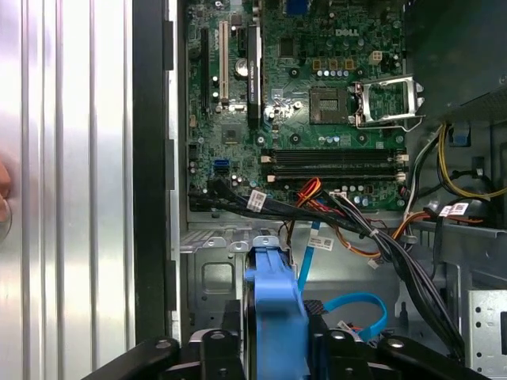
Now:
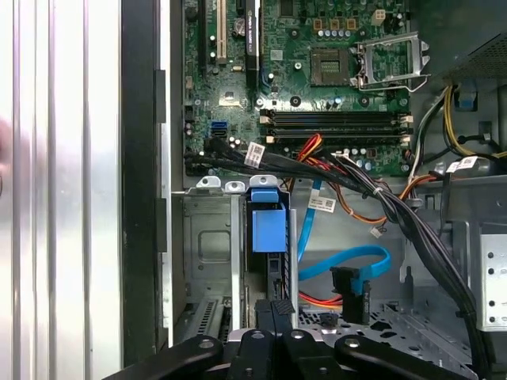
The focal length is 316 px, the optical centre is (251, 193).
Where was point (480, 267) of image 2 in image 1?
[468, 320]
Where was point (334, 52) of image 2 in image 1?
[333, 91]
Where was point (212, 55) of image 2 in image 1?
[215, 94]
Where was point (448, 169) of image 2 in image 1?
[441, 213]
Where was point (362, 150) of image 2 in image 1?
[359, 187]
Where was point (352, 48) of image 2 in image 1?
[350, 87]
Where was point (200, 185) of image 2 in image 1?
[207, 245]
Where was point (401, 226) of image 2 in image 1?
[395, 266]
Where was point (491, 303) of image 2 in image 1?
[478, 354]
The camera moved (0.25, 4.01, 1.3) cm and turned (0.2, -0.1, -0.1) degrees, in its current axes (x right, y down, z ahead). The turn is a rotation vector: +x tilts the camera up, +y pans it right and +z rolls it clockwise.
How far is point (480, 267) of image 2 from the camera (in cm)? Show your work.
Match in image 1: (468, 320)
Lens distortion: small
With the camera's turn undone = (468, 320) rotated by (-0.2, 0.1, 0.1) degrees = (469, 322)
Parallax in y = 322 − 267 = 55 px
Pixels from centre = 322 − 193 = 129 px
Depth = (focal length × move down − pixels from centre × move ahead) / parallax = (316 × 4.01 − 129 × 1.3) / 55 = (1267.16 − 167.7) / 55 = 1099.46 / 55 = 20.0 cm
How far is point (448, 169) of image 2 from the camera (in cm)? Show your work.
Match in image 1: (441, 213)
Lens distortion: small
With the camera's turn undone = (441, 213) rotated by (-0.2, 0.1, 0.1) degrees = (442, 214)
Parallax in y = 214 − 169 = 45 px
Pixels from centre = 214 − 193 = 21 px
Depth = (focal length × move down − pixels from centre × move ahead) / parallax = (316 × 4.01 − 21 × 1.3) / 45 = (1267.16 − 27.3) / 45 = 1239.86 / 45 = 27.6 cm
